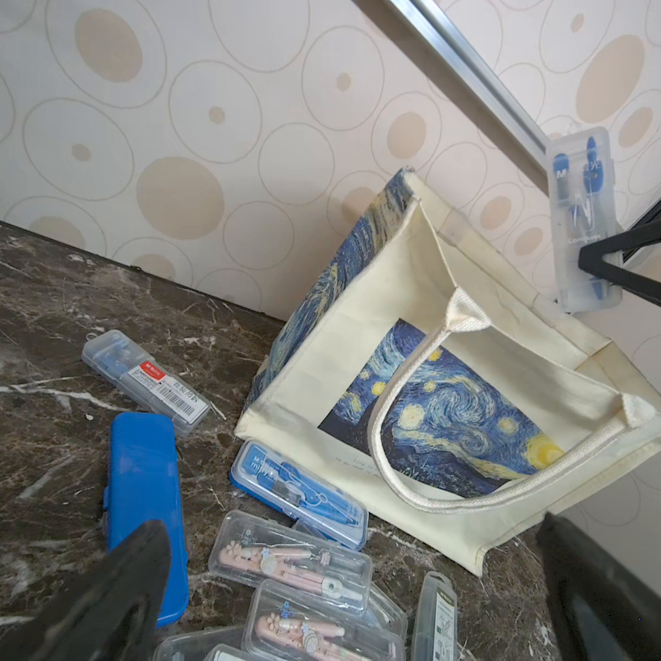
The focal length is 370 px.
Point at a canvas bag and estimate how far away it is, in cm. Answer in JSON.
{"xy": [343, 365], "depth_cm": 34.9}
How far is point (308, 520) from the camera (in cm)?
36.9
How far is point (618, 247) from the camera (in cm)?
25.8
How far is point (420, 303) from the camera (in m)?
0.322
